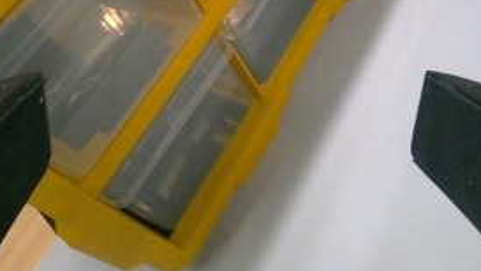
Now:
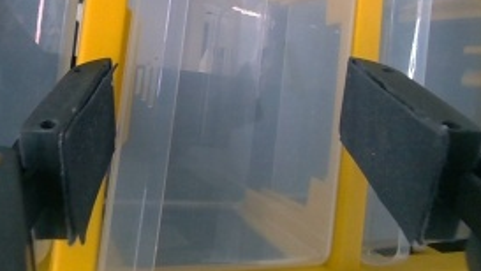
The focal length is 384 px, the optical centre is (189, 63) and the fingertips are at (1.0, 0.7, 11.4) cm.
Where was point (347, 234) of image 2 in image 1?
[102, 170]
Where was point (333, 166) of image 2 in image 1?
[120, 124]
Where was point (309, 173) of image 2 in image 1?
[97, 126]
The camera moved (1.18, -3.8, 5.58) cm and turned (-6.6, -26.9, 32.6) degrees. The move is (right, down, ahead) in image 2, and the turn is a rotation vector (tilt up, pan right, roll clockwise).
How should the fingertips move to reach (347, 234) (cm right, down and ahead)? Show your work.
Match in image 1: (102, 170)
Lens distortion: small
Corrected for the turn = (102, 170) rotated by (6.6, 26.9, -32.6) degrees = (337, 107)
Shift in y = 107 - 234 = -127 px
Pixels from centre = 107 - 63 = 44 px
Depth = (focal length * move down - pixels from centre * move ahead) / shift = (384 * (-3.8) - 44 * 5.58) / (-127) = (-1459.2 - 245.52) / (-127) = -1704.72 / (-127) = 13.4 cm
Right of the camera = (x - centre x) * depth / focal length = (347 - 189) * 13.4 / 384 = 5.5 cm
Down from the camera = (y - centre y) * depth / focal length = (234 - 63) * 13.4 / 384 = 6.0 cm
From the fingertips = (right, down, depth) - fingertips = (5.5, 6.0, 13.4) - (1.0, 0.7, 11.4) = (4.5, 5.3, 2.0) cm
If I closed now, would that point be between the fingertips? no
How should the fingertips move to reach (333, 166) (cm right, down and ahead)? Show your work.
Match in image 1: (120, 124)
Lens distortion: small
Corrected for the turn = (120, 124) rotated by (6.6, 26.9, -32.6) degrees = (328, 59)
Shift in y = 59 - 166 = -107 px
Pixels from centre = 59 - 63 = -4 px
Depth = (focal length * move down - pixels from centre * move ahead) / shift = (384 * (-3.8) - (-4) * 5.58) / (-107) = (-1459.2 - (-22.32)) / (-107) = -1436.88 / (-107) = 13.4 cm
Right of the camera = (x - centre x) * depth / focal length = (333 - 189) * 13.4 / 384 = 5.0 cm
Down from the camera = (y - centre y) * depth / focal length = (166 - 63) * 13.4 / 384 = 3.6 cm
From the fingertips = (right, down, depth) - fingertips = (5.0, 3.6, 13.4) - (1.0, 0.7, 11.4) = (4.0, 2.9, 2.0) cm
If I closed now, would that point be between the fingertips? no
